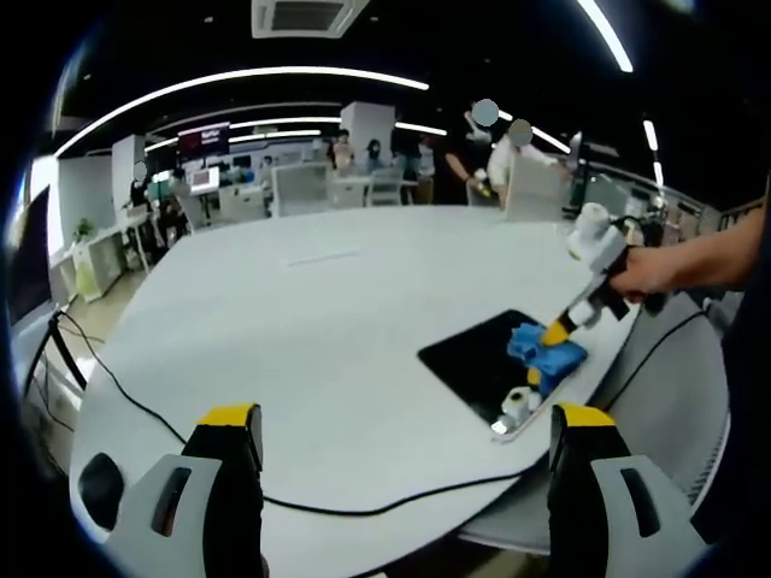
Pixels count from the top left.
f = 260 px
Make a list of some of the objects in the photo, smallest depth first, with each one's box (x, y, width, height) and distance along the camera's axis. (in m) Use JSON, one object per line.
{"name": "blue cloth", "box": [507, 324, 81, 73], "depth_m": 0.282}
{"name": "black mat", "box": [418, 309, 120, 116], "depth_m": 0.311}
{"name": "gray office chair", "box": [505, 155, 62, 67], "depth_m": 1.228}
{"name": "gray office chair", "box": [177, 196, 29, 38], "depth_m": 1.544}
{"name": "gray office chair", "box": [465, 184, 35, 24], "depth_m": 1.609}
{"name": "gray office chair", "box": [271, 163, 58, 54], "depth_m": 1.677}
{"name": "gray office chair", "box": [366, 167, 36, 40], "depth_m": 3.120}

